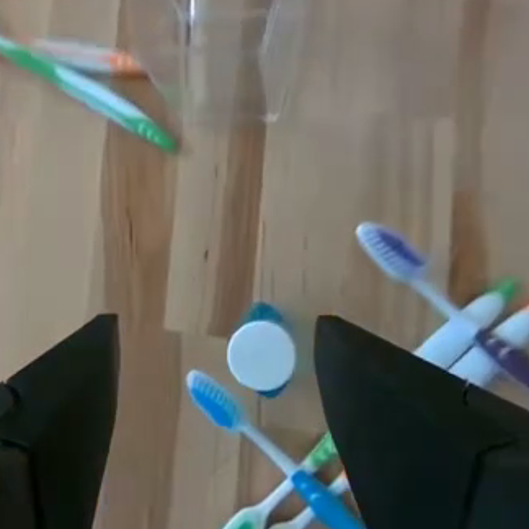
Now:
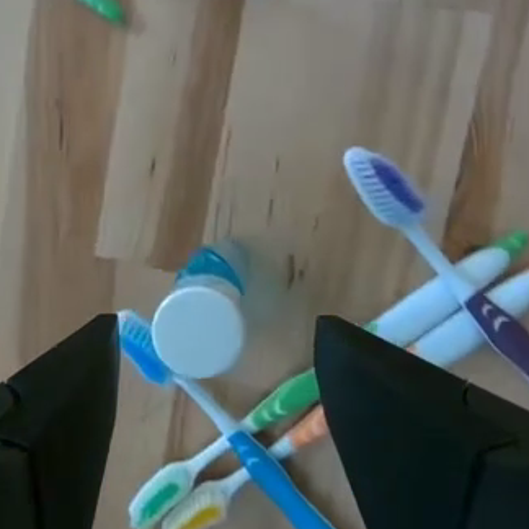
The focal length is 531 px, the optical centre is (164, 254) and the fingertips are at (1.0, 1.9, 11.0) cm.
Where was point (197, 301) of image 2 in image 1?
[257, 331]
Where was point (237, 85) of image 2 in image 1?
[267, 188]
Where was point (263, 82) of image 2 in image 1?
[287, 184]
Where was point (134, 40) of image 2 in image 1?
[184, 160]
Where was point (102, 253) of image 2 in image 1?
[169, 327]
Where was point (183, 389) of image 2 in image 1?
[247, 436]
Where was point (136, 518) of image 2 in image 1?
out of view
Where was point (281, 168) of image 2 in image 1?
[309, 247]
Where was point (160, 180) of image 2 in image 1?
[213, 264]
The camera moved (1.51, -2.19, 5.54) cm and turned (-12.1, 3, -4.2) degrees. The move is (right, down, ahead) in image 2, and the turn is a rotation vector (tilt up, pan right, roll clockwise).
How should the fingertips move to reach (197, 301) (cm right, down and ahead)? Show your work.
Match in image 1: (257, 331)
Lens distortion: small
With the camera's turn undone = (257, 331) rotated by (12.1, -3, 4.2) degrees = (226, 224)
Disparity in y = 224 − 301 = -77 px
Pixels from centre = 224 − 254 = -30 px
Depth = (focal length × move down − pixels from centre × move ahead) / disparity = (531 × (-2.19) − (-30) × 5.54) / (-77) = (-1162.89 − (-166.2)) / (-77) = -996.69 / (-77) = 12.9 cm
Right of the camera = (x − centre x) × depth / focal length = (197 − 164) × 12.9 / 531 = 0.8 cm
Down from the camera = (y − centre y) × depth / focal length = (301 − 254) × 12.9 / 531 = 1.1 cm
From the fingertips = (right, down, depth) − fingertips = (0.8, 1.1, 12.9) − (1.0, 1.9, 11.0) = (-0.2, -0.8, 1.9) cm
Between the fingers? no
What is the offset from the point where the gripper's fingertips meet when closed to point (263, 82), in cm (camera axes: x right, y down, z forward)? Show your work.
Match in image 1: (287, 184)
Lens distortion: small, but the point shifts too little to triangulate reliably
Estimated depth ≈ 22.1 cm
Right of the camera = (x − centre x) × depth / focal length = (263 − 164) × 22.1 / 531 = 4.1 cm
Down from the camera = (y − centre y) × depth / focal length = (82 − 254) × 22.1 / 531 = -7.2 cm
From the fingertips = (right, down, depth) − fingertips = (4.1, -7.2, 22.1) − (1.0, 1.9, 11.0) = (3.1, -9.1, 11.1) cm
Between the fingers? no
